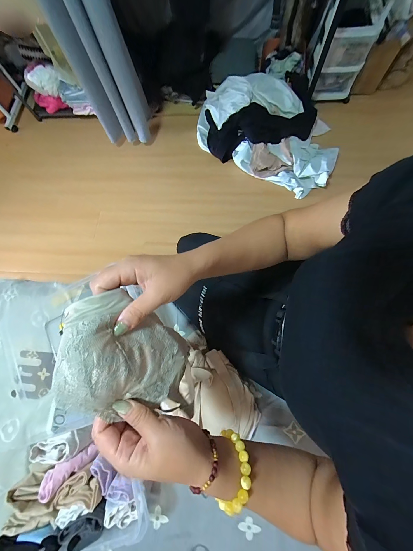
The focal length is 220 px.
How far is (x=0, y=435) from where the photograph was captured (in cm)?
56.5

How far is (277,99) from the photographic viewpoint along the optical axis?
1.127 metres

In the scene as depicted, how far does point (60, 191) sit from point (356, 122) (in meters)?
1.816

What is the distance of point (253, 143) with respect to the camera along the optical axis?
3.711 feet

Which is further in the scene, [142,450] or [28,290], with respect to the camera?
[28,290]

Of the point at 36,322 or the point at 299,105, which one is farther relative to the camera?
the point at 299,105

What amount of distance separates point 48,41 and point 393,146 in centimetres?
192.2

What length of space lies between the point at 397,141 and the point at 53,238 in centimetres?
214.3

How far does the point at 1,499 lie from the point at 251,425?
0.609m

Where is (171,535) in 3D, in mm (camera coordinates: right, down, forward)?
(-79, 597, 499)

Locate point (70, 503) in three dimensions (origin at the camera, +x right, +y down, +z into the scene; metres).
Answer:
(-0.281, 0.472, 0.450)

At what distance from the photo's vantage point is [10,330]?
2.070 ft

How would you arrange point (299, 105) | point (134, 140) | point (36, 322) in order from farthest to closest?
point (134, 140)
point (299, 105)
point (36, 322)

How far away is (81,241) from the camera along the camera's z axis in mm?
1196

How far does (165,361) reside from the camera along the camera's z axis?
27.0 cm

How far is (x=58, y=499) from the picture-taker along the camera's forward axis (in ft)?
1.477

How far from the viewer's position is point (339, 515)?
0.710ft

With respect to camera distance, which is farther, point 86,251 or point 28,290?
point 86,251

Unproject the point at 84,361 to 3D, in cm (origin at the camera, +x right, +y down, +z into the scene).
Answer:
(-11.6, 8.1, 20.5)

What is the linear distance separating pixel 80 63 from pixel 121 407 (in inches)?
56.79

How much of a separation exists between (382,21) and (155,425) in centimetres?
161.9

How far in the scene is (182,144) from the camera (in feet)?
4.397

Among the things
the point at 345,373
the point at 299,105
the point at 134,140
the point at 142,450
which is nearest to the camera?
the point at 345,373
